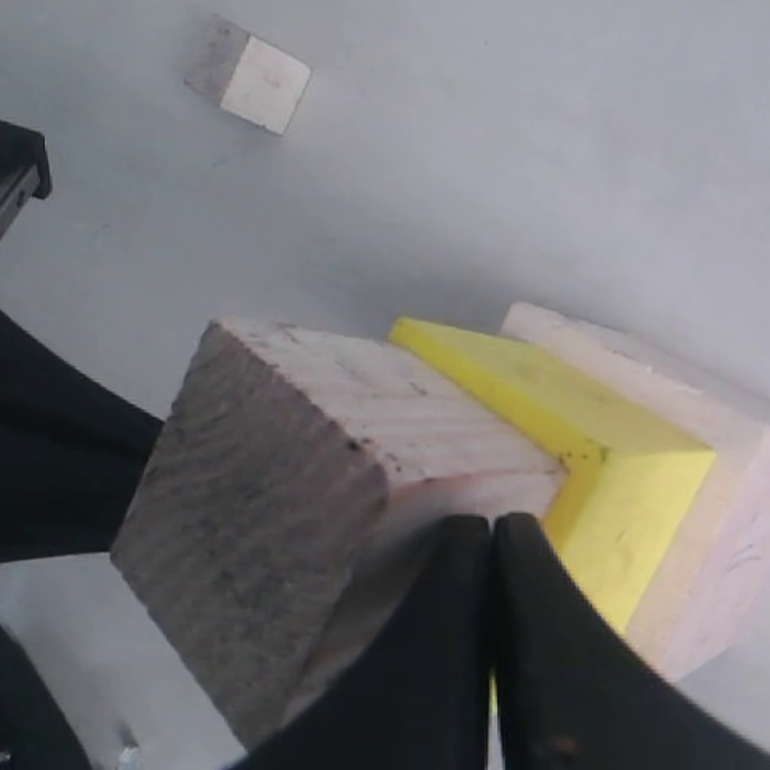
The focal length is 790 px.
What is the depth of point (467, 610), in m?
0.087
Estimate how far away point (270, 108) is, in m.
0.418
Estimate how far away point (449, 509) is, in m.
0.122
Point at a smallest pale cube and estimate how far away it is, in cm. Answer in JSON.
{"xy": [251, 79], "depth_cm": 40.2}
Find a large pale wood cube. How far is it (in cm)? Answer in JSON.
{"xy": [312, 453], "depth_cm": 11.9}
